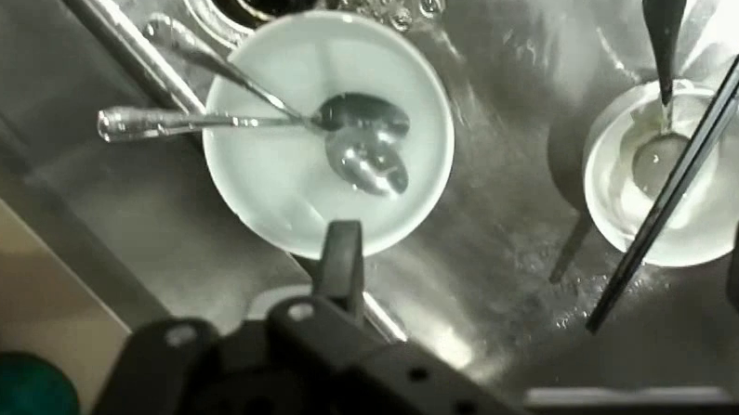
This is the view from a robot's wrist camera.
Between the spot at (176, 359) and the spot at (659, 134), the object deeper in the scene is the spot at (659, 134).
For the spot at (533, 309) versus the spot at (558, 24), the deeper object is the spot at (533, 309).
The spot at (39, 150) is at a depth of 20 inches.
